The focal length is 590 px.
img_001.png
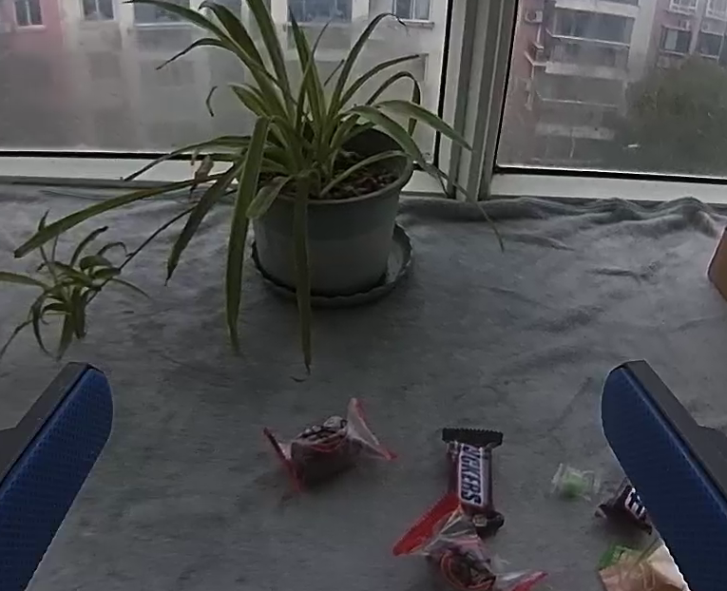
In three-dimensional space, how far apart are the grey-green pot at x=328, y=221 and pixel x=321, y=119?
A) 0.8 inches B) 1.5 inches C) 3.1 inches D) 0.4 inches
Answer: C) 3.1 inches
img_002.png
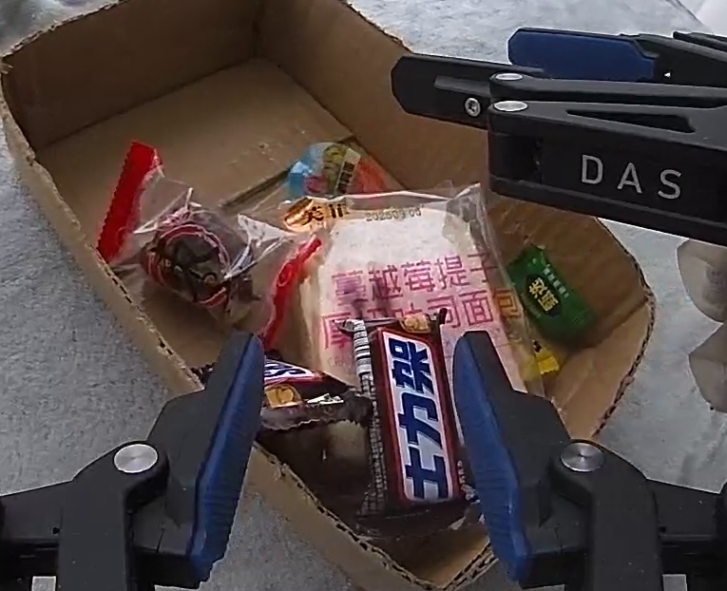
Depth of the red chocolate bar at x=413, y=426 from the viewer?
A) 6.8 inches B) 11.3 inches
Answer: A) 6.8 inches
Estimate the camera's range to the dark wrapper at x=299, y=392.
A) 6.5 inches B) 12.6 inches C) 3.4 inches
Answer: A) 6.5 inches
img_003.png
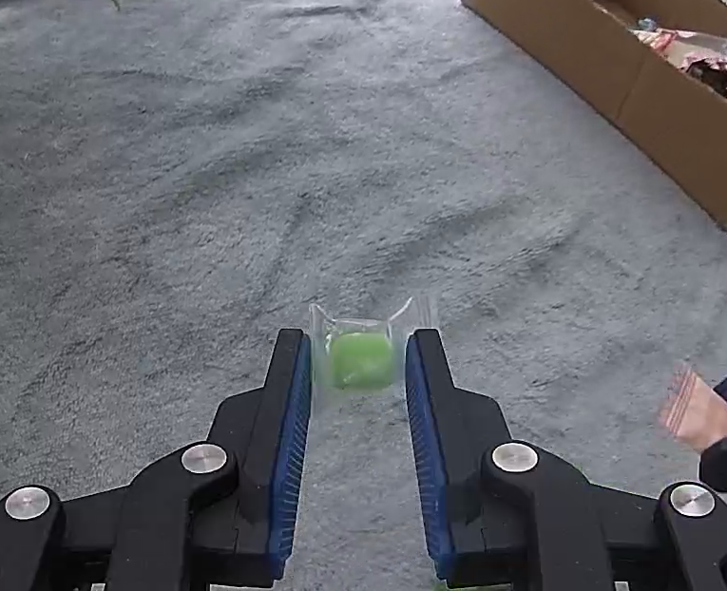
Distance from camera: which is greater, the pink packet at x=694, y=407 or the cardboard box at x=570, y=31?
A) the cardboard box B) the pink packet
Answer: A) the cardboard box
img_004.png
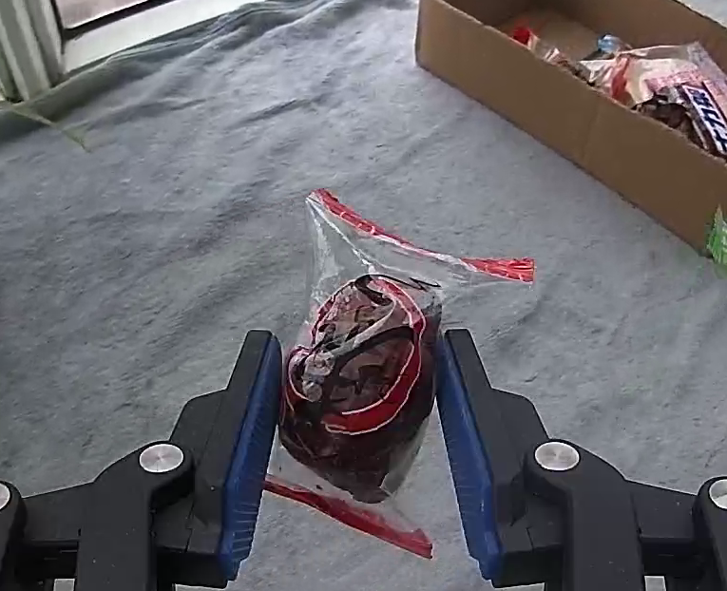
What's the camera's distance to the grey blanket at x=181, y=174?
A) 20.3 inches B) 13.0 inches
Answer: B) 13.0 inches
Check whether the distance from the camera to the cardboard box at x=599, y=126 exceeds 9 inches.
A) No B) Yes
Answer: B) Yes
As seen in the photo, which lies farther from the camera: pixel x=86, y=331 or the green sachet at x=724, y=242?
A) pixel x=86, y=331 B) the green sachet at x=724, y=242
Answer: A) pixel x=86, y=331
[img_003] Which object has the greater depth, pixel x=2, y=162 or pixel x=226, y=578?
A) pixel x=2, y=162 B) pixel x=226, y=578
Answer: A) pixel x=2, y=162
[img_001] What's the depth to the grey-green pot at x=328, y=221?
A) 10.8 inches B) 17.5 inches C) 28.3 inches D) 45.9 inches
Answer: B) 17.5 inches
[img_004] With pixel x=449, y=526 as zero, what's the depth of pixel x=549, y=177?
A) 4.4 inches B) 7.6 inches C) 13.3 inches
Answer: A) 4.4 inches
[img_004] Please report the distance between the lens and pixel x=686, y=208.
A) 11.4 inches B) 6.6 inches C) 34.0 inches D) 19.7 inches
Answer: A) 11.4 inches
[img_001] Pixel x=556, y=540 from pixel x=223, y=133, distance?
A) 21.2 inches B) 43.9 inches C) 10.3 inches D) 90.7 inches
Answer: A) 21.2 inches
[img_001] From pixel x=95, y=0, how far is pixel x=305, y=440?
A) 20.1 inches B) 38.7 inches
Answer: A) 20.1 inches
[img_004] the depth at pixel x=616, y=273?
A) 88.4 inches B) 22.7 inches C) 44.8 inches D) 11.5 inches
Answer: D) 11.5 inches
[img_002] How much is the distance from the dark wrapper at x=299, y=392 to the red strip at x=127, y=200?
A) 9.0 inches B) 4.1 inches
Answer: B) 4.1 inches
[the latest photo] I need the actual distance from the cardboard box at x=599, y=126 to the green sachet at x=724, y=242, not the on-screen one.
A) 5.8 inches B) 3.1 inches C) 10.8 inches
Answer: A) 5.8 inches
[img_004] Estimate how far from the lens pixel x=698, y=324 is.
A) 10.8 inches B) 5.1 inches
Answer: A) 10.8 inches
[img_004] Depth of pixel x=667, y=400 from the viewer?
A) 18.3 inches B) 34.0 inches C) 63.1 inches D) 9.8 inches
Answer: D) 9.8 inches
